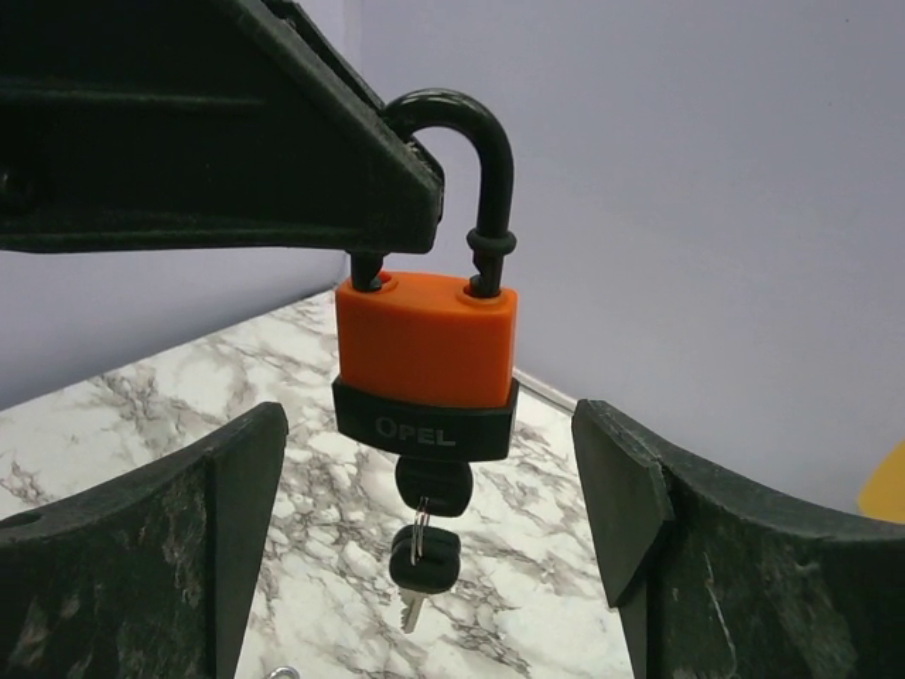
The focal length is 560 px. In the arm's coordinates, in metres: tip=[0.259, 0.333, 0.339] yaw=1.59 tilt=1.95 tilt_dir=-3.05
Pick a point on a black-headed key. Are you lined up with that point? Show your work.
Black-headed key: pixel (426, 572)
Spot straight below the gripper: (429, 410)
Offset right in the picture ≈ 0.007 m
Offset up in the picture ≈ -0.011 m
Picture right, in the arm's axes = (cos(yaw), sin(yaw)) = (cos(1.59), sin(1.59)) = (-0.019, 1.000)
Picture up, in the arm's axes = (-sin(yaw), cos(yaw)) = (-1.000, -0.019)
Move = offset right · picture right + offset up · picture up = 0.007 · (-0.019, 1.000) + (-0.011) · (-1.000, -0.019) = (0.011, 0.007) m
Target = tip + move = (0.259, 0.333) + (0.011, 0.007) = (0.270, 0.340) m
Length of the move = √(0.011² + 0.007²) = 0.013 m
Lined up (within 0.02 m)? 0.013 < 0.02, so yes
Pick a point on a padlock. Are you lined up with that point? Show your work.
Padlock: pixel (426, 388)
Spot straight below the gripper: (429, 410)
Offset right in the picture ≈ -0.003 m
Offset up in the picture ≈ -0.017 m (as if seen from straight overhead; perspective puts the point's pixel above the landing spot)
Picture right, in the arm's axes = (cos(yaw), sin(yaw)) = (cos(1.59), sin(1.59)) = (-0.019, 1.000)
Picture up, in the arm's axes = (-sin(yaw), cos(yaw)) = (-1.000, -0.019)
Move = offset right · picture right + offset up · picture up = -0.003 · (-0.019, 1.000) + (-0.017) · (-1.000, -0.019) = (0.017, -0.003) m
Target = tip + move = (0.259, 0.333) + (0.017, -0.003) = (0.276, 0.330) m
Length of the move = √(0.017² + (-0.003)²) = 0.017 m
Lined up (within 0.02 m)? 0.017 < 0.02, so yes
